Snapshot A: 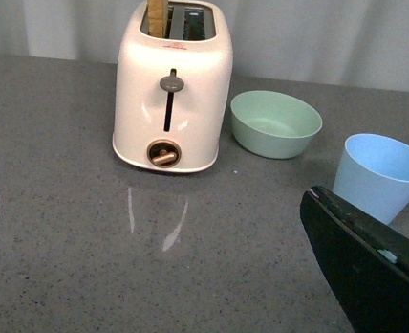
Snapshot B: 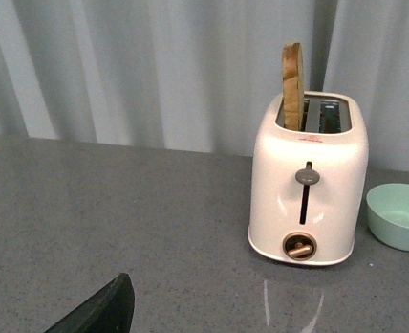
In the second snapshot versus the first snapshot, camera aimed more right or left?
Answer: left
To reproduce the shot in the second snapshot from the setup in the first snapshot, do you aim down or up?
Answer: up
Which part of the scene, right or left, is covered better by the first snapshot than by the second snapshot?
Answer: right
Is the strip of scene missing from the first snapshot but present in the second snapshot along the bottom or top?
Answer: top
